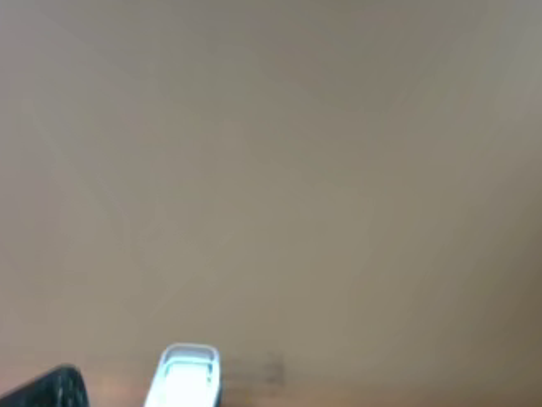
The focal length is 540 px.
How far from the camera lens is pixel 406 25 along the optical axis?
658mm

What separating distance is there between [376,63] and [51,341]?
0.707 metres

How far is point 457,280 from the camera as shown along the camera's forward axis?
31.21 inches

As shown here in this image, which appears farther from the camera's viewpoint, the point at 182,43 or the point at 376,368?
the point at 376,368

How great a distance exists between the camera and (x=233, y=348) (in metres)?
0.908

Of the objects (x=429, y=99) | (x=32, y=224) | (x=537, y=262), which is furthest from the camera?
(x=32, y=224)

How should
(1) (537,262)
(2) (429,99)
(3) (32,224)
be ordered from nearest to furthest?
(2) (429,99) < (1) (537,262) < (3) (32,224)

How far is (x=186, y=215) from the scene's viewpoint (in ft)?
2.699

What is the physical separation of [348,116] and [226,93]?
16.8cm

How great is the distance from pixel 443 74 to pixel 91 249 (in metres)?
0.590

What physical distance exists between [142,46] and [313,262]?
15.29 inches

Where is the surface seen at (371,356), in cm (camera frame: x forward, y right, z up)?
(87.1, 16.8, -25.3)

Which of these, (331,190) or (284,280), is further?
(284,280)

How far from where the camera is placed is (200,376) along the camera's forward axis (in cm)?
78.5

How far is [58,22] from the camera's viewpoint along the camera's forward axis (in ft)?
2.418

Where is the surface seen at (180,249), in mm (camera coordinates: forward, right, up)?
(850, -135, -71)

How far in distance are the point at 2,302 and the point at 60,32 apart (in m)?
0.463

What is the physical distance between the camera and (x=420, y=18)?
2.140 ft

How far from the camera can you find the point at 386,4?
2.140 ft

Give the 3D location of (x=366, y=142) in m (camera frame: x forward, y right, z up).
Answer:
(0.731, 0.134, 0.085)

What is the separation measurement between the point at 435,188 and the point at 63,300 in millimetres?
623

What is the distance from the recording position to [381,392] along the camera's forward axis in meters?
0.834

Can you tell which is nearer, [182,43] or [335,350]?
[182,43]
